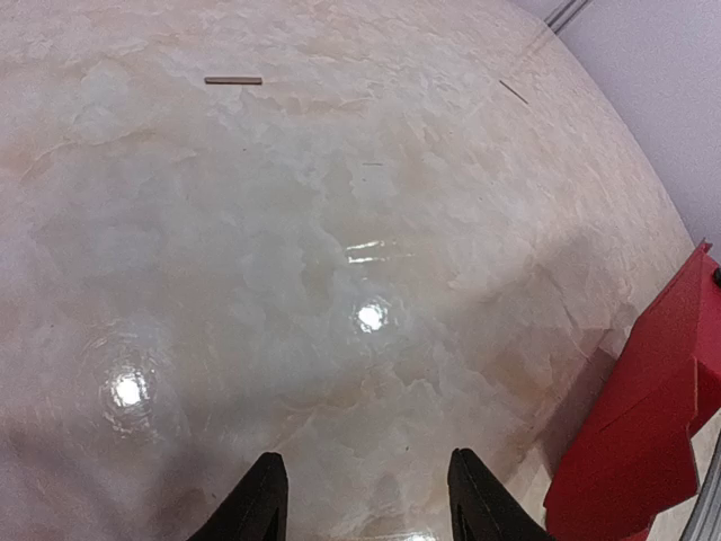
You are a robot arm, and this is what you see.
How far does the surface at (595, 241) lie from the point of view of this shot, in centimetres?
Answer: 28.1 centimetres
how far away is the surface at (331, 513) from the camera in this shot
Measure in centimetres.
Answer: 11.7 centimetres
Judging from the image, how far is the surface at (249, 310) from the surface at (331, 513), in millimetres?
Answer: 76 millimetres
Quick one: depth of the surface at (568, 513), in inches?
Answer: 5.0 inches
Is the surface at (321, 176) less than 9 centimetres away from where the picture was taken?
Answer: nope
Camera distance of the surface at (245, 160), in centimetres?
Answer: 16.2 centimetres
